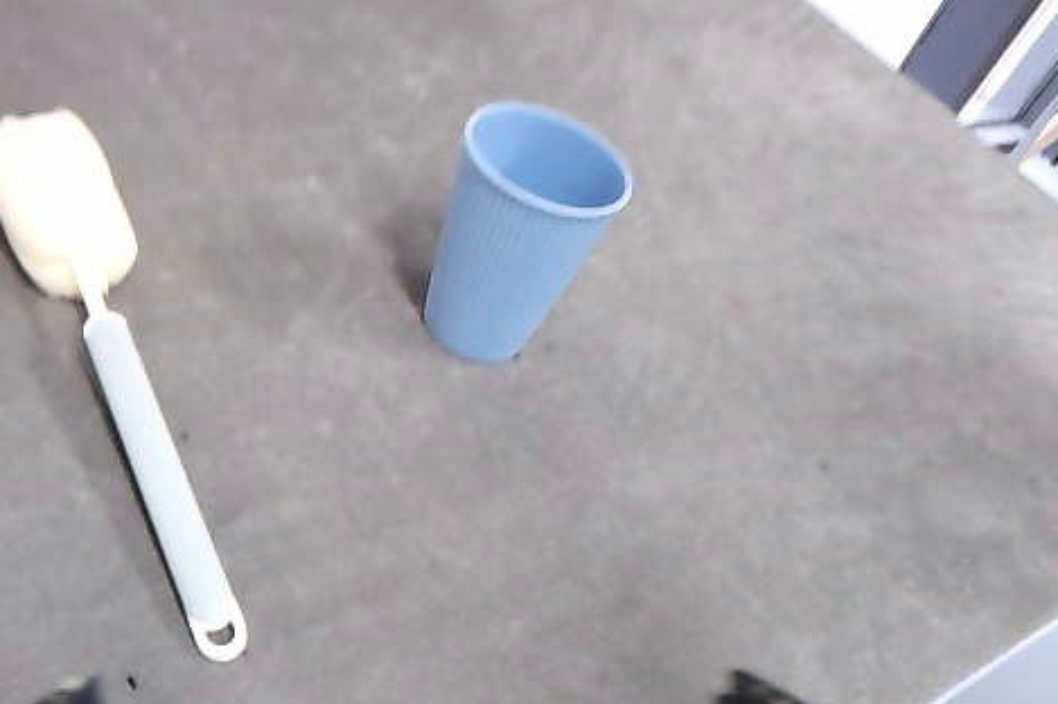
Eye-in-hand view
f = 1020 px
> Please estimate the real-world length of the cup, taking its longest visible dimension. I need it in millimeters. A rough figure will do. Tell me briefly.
Looks like 121 mm.
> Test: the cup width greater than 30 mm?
yes
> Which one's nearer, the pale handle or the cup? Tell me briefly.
The closer one is the pale handle.
